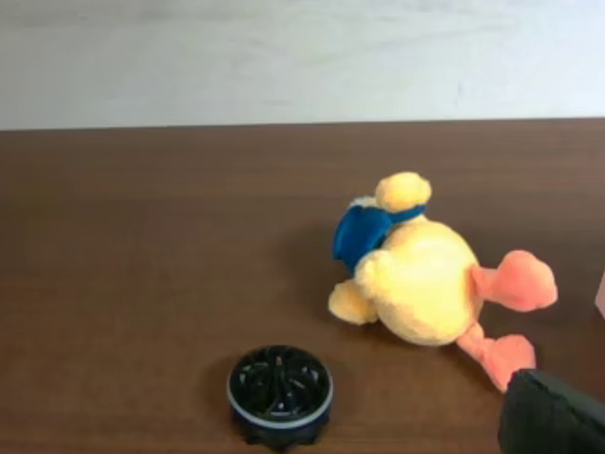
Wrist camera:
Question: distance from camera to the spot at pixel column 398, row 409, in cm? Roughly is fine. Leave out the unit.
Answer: 31

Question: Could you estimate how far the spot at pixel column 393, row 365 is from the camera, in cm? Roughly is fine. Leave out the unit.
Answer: 34

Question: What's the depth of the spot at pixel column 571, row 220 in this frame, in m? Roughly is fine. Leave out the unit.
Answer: 0.46

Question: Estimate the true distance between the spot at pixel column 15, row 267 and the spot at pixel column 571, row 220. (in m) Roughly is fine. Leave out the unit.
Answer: 0.41

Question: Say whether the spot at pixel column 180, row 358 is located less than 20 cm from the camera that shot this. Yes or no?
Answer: no

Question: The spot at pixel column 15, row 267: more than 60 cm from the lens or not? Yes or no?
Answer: no

